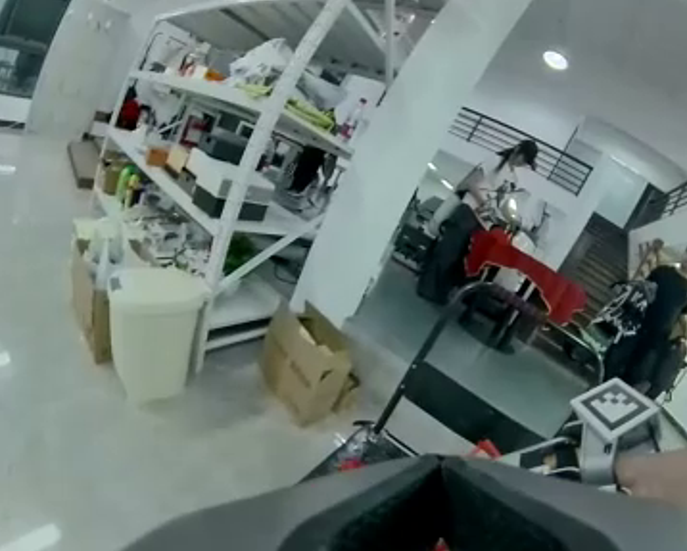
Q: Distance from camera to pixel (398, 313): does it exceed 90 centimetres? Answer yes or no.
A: yes
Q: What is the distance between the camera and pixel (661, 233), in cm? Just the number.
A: 294
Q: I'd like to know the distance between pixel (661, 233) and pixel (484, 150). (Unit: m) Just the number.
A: 4.40
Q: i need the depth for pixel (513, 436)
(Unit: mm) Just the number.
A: 655
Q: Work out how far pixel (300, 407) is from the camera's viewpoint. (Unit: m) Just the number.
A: 1.11
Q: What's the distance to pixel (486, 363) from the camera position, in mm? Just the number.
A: 1665
